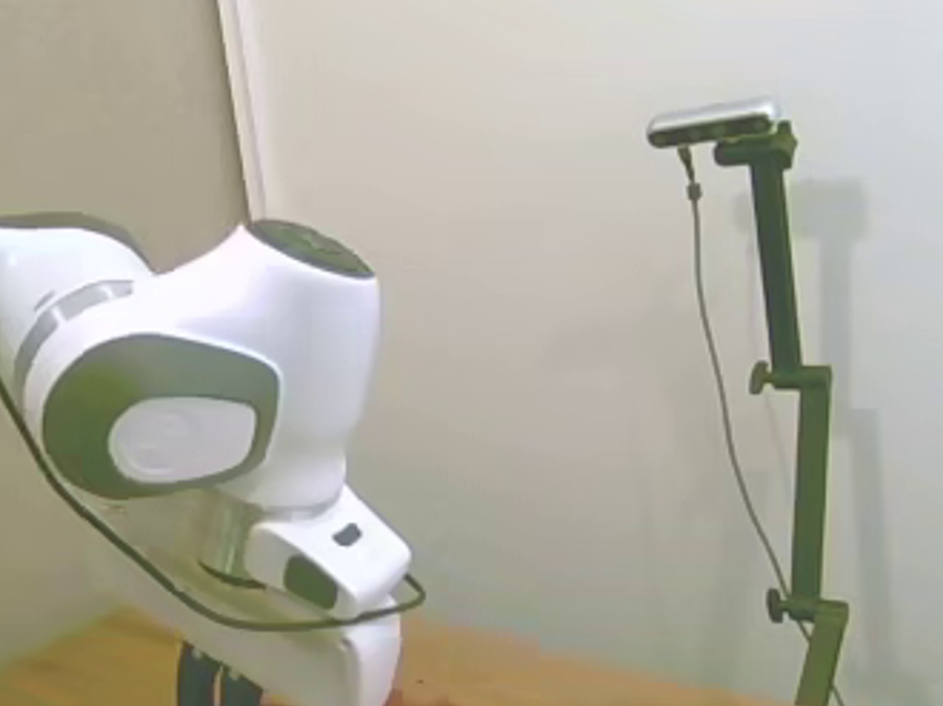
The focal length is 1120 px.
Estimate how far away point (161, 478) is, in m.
0.52
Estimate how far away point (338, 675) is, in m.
0.61
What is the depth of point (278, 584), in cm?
59.1
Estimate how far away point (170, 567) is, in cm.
65.3
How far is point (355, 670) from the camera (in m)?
0.60
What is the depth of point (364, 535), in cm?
60.8
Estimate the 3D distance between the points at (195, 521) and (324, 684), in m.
0.12
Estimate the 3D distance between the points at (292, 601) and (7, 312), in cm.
20.9
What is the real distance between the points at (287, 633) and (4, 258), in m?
0.25
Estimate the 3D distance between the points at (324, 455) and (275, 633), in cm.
11.4
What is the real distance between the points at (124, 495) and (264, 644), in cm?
15.1
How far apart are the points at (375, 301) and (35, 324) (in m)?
0.17
